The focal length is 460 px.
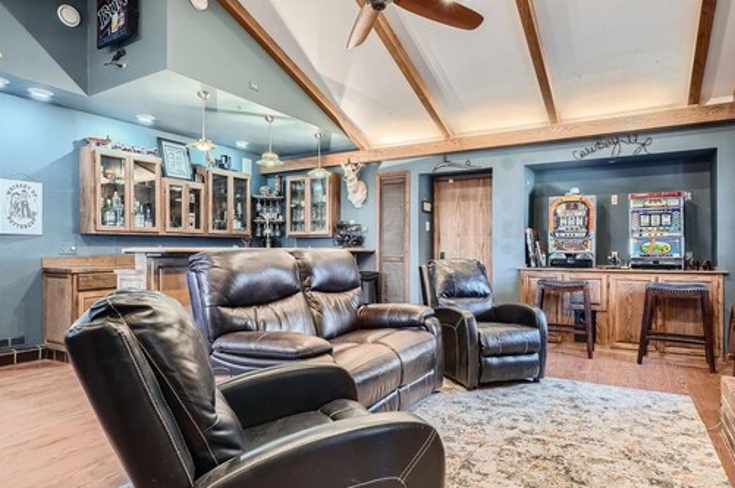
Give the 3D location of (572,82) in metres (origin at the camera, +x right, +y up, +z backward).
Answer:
(2.16, 1.69, -4.91)

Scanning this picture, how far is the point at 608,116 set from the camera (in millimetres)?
5155

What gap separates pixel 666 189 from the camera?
17.4 ft

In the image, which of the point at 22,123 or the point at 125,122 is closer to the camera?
the point at 22,123

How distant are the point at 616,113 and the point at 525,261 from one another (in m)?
1.90

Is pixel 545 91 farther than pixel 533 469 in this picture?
Yes

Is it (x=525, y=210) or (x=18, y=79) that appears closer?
(x=18, y=79)

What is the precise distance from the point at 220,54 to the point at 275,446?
4.52m

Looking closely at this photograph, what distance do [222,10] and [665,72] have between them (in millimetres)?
4420

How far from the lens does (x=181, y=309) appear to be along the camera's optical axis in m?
1.30

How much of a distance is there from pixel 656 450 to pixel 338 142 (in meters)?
5.45

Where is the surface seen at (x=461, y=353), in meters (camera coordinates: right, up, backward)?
(0.71, -0.84, -3.47)

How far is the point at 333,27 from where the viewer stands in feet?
15.9

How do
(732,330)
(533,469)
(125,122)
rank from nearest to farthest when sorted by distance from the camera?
(533,469), (732,330), (125,122)

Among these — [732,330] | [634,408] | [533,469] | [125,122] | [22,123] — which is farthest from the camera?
[125,122]

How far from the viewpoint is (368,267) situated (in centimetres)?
687

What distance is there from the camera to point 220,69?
15.3 ft

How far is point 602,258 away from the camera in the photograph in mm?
5603

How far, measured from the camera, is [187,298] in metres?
4.27

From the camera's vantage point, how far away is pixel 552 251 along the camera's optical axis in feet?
17.8

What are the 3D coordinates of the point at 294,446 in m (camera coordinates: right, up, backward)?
(-0.17, -0.46, -1.02)

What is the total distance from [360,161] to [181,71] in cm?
303

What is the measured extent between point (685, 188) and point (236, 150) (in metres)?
6.01
